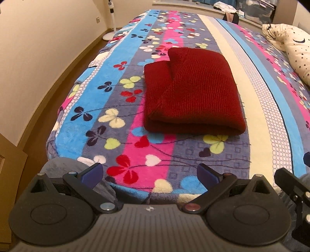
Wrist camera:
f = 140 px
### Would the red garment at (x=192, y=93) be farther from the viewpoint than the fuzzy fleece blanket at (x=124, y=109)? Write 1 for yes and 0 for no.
0

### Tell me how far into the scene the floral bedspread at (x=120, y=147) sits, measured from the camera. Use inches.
13.2 in

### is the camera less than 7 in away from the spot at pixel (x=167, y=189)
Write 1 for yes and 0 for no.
0

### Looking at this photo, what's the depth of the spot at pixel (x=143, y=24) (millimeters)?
840 mm

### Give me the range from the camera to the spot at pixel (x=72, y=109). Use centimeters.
39.9 cm

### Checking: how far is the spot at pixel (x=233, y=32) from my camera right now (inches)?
35.6 in

